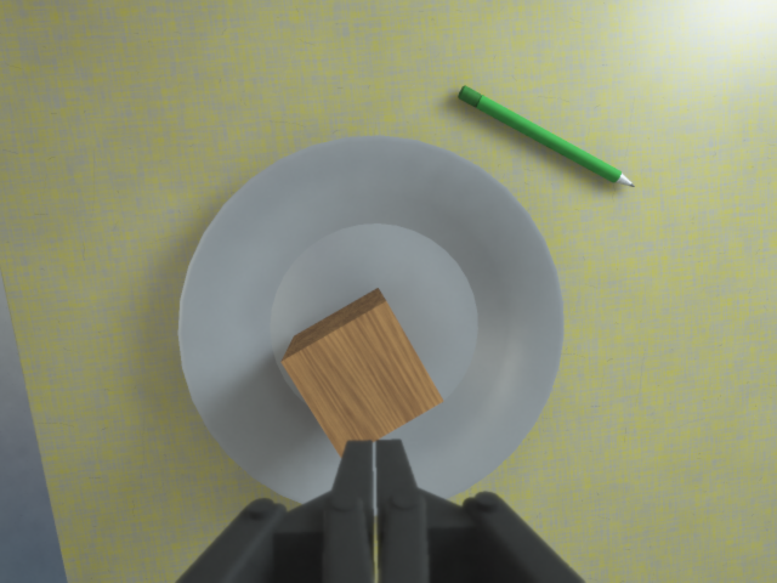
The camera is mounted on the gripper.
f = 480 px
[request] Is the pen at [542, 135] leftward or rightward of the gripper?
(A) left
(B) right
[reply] (B) right
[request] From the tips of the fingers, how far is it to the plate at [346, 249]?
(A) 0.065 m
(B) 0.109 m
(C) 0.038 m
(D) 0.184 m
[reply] (D) 0.184 m
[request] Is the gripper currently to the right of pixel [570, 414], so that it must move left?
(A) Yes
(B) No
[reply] (B) No
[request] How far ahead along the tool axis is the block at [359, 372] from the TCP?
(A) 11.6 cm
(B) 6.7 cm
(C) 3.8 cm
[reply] (A) 11.6 cm
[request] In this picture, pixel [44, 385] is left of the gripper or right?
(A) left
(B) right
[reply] (A) left
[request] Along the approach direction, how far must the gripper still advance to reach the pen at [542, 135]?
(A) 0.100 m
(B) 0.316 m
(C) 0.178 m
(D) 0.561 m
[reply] (C) 0.178 m
